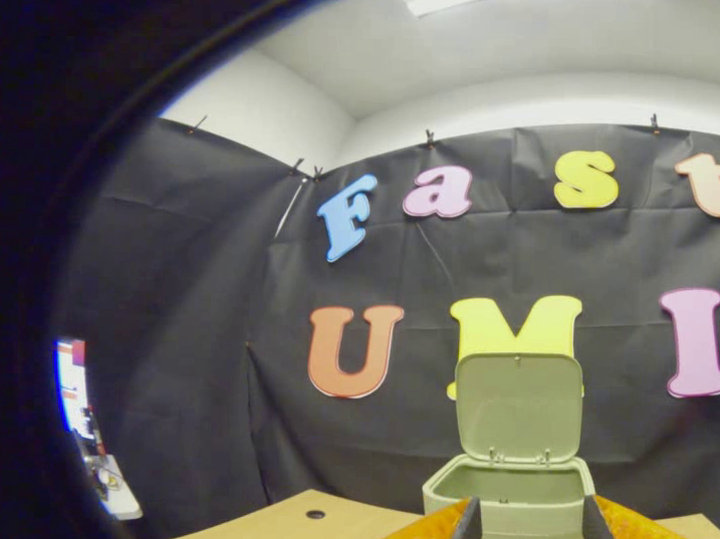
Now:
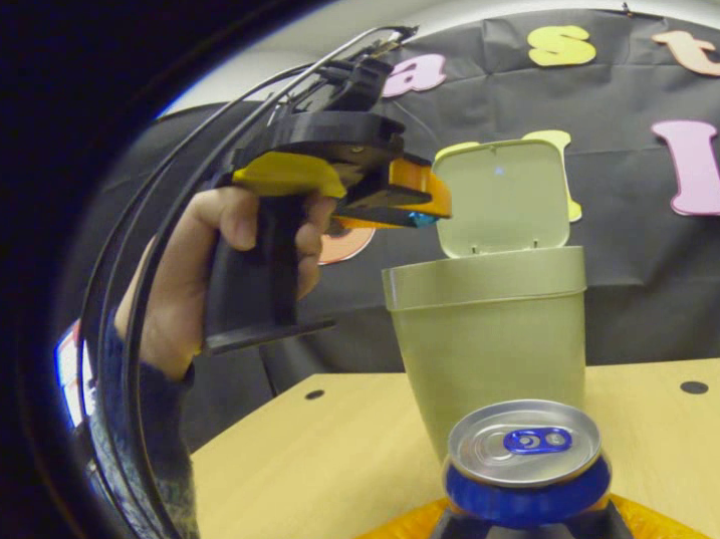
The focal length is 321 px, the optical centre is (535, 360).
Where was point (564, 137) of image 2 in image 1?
[577, 304]
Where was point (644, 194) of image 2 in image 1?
[644, 375]
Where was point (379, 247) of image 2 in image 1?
[389, 391]
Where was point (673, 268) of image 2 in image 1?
[661, 445]
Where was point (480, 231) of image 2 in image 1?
[498, 437]
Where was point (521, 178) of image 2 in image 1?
[542, 392]
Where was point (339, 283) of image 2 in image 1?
[346, 419]
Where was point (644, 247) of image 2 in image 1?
[637, 426]
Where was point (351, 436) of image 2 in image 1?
out of view
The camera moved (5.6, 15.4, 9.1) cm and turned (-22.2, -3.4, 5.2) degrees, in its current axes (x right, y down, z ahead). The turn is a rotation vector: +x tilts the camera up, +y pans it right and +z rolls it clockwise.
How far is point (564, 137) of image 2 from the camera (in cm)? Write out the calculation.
Match in image 1: (577, 304)
Lens distortion: too large to triangulate
Depth ≈ 59.1 cm
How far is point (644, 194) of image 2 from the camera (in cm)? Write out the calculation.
Match in image 1: (644, 375)
Lens distortion: too large to triangulate
Depth ≈ 59.7 cm
